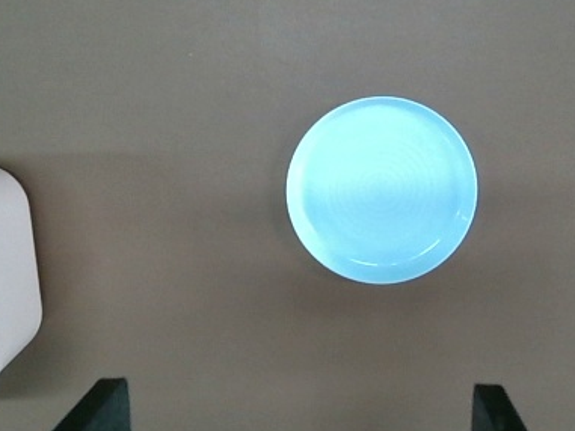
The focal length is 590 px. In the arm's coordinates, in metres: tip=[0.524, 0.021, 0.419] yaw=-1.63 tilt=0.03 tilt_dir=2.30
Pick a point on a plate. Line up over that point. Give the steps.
Plate: at (382, 186)
Going straight down, the gripper lands at: (339, 186)
Gap right in the picture ≈ 0.043 m
Gap up in the picture ≈ 0.000 m
Picture right, in the arm's axes = (cos(yaw), sin(yaw)) = (cos(-1.63), sin(-1.63)) = (-0.059, -0.998)
Picture up, in the arm's axes = (-sin(yaw), cos(yaw)) = (0.998, -0.059)
Move = gap right × picture right + gap up × picture up = 0.043 × (-0.059, -0.998) + 0.000 × (0.998, -0.059) = (-0.003, -0.043) m
New position = tip + move = (0.524, 0.021) + (-0.003, -0.043) = (0.521, -0.022) m
Length of the move = √((-0.003)² + (-0.043)²) = 0.043 m
Lined up before the move (within 0.02 m)? 0.043 ≥ 0.02, so no
